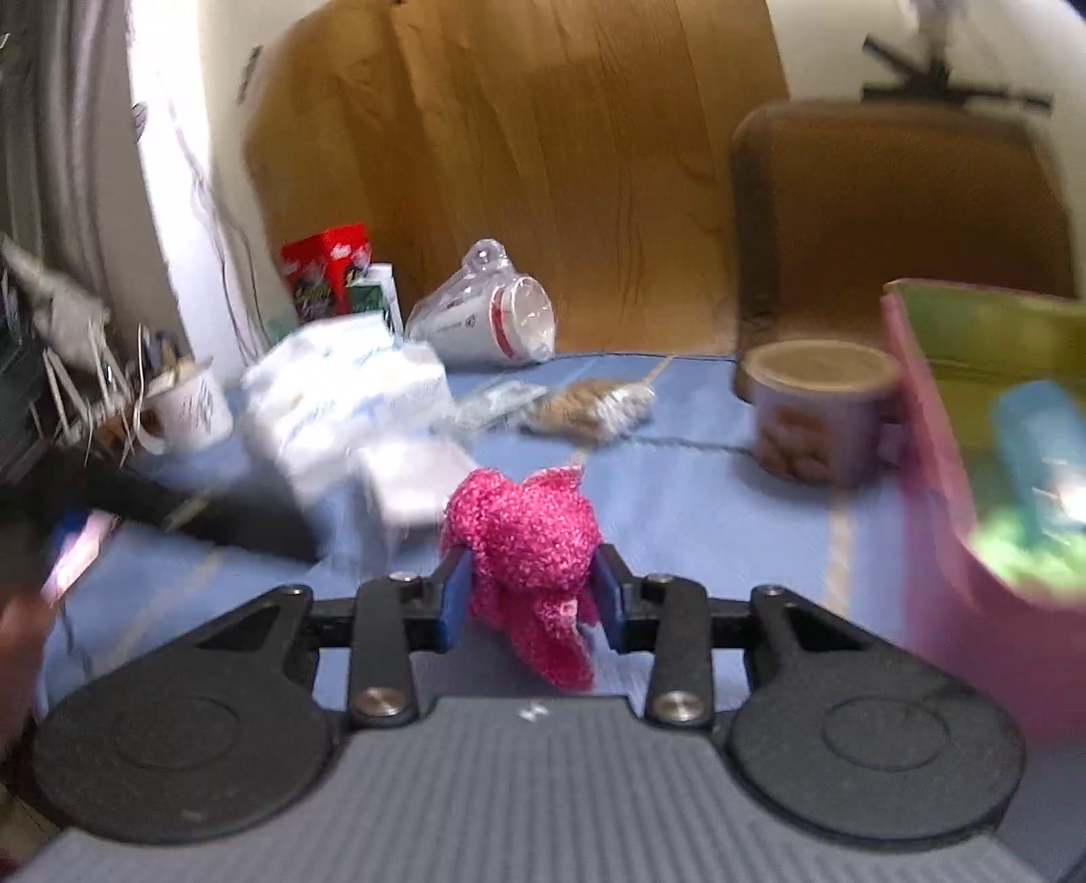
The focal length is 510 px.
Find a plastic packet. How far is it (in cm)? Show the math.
Pixel: (590, 412)
Opposite edges: (535, 407), (648, 415)
Size in pixels = sqrt((648 - 535)^2 + (415 - 407)^2) = 113 px
Actual size ≈ 7.7 cm
Distance = focal length * actual size / size in pixels = 510 * 7.7 / 113 = 34.8 cm
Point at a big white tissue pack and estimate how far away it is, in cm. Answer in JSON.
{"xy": [341, 384], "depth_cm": 34.3}
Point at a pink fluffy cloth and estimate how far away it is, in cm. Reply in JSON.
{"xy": [533, 538], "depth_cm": 13.0}
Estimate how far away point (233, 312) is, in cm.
80.6
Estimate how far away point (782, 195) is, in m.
0.374
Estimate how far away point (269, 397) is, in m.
0.317
